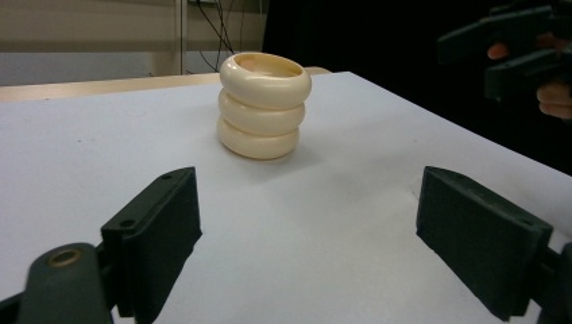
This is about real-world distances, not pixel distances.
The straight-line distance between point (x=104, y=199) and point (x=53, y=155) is 9.0 cm.
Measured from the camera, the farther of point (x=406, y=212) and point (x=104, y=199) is point (x=406, y=212).
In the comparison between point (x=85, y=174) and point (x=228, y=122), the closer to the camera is point (x=85, y=174).
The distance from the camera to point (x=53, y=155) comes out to 29.3 cm.
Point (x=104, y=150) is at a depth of 31.4 cm.
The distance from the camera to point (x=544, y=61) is 20.7 cm.
